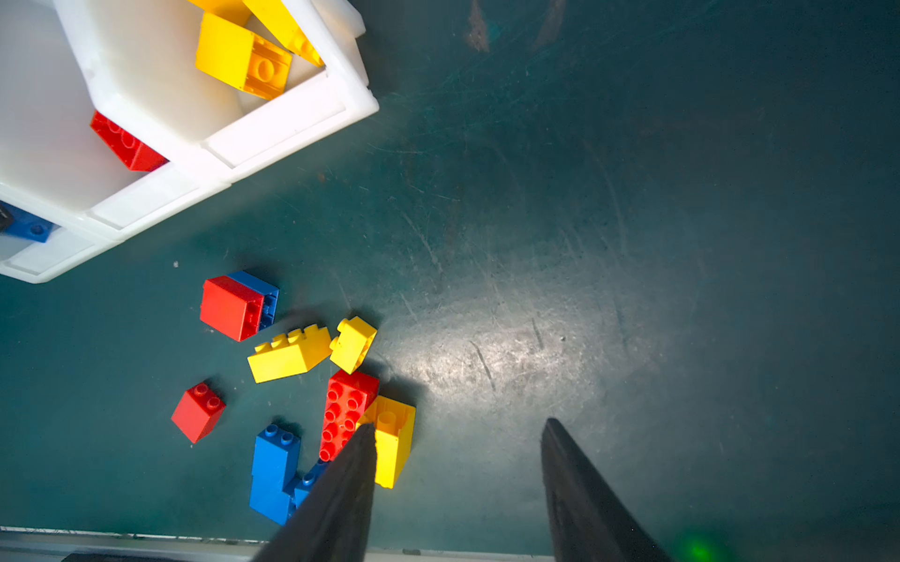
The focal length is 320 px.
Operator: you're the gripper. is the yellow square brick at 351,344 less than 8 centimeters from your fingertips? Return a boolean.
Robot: False
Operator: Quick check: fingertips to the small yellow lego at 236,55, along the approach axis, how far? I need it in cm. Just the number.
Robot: 15.3
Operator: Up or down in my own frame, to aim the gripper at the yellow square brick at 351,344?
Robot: down
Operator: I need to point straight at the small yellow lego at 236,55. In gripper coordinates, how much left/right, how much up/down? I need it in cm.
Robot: left 12.1, then up 10.6
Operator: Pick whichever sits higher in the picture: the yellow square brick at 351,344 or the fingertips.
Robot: The yellow square brick at 351,344
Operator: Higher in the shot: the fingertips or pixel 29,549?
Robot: The fingertips
